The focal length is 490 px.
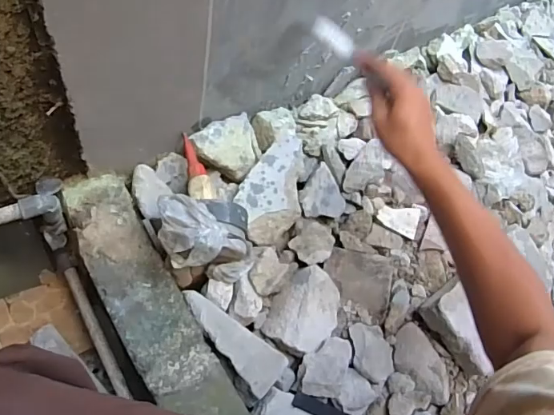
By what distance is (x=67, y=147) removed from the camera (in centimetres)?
62.4

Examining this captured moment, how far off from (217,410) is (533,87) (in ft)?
3.476

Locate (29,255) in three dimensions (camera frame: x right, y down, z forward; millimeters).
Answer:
(-422, 90, 773)

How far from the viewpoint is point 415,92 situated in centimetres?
57.2

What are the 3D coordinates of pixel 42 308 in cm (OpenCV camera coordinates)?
(-41.7, 19.4, 81.6)

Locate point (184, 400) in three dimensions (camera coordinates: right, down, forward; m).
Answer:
(-0.113, 0.267, 0.635)

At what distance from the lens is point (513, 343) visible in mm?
438

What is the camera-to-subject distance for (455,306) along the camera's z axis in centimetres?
72.8

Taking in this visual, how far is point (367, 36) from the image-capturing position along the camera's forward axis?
864 mm

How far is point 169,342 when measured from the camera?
26.02 inches

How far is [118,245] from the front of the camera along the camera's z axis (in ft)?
2.268

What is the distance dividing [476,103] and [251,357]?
0.744 meters

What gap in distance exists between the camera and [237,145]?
2.596ft

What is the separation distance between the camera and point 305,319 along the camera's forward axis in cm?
72.8

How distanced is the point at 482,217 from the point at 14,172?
1.930ft
